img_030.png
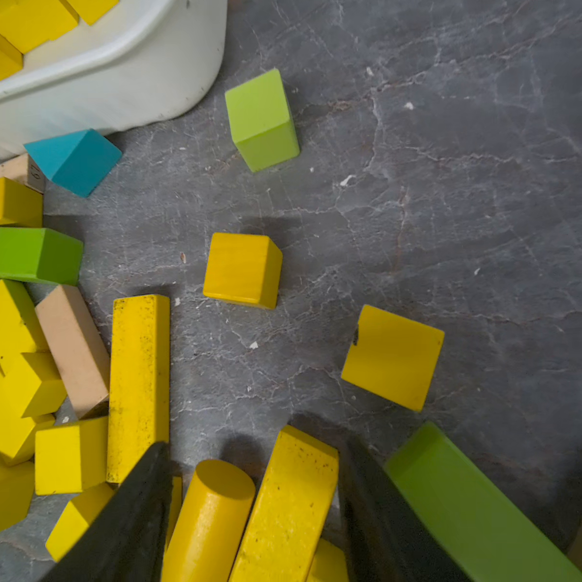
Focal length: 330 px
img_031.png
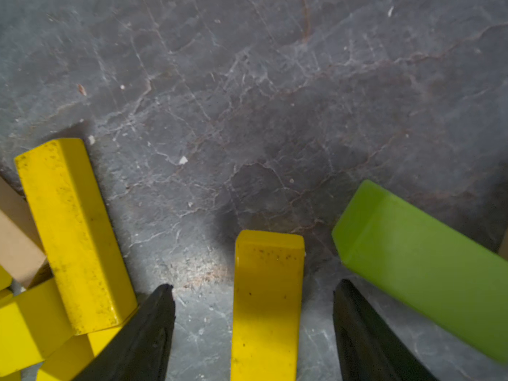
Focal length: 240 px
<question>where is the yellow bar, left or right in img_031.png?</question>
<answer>Left.</answer>
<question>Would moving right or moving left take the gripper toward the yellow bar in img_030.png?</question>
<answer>Left.</answer>
